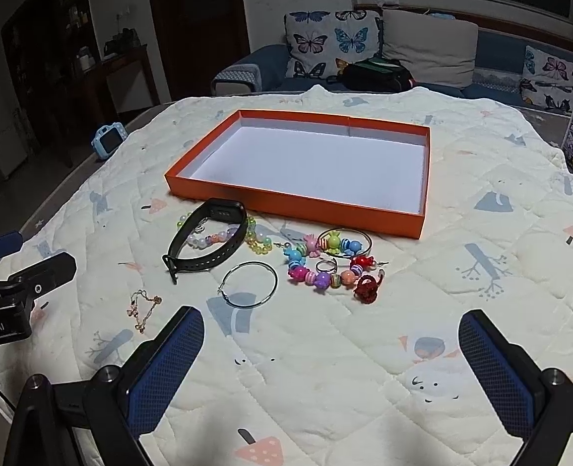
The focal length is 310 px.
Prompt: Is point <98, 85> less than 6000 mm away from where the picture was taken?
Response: yep

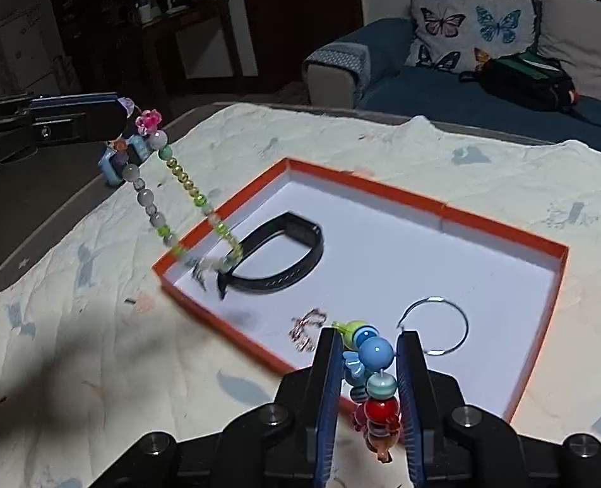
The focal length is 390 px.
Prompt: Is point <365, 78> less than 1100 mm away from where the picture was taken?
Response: nope

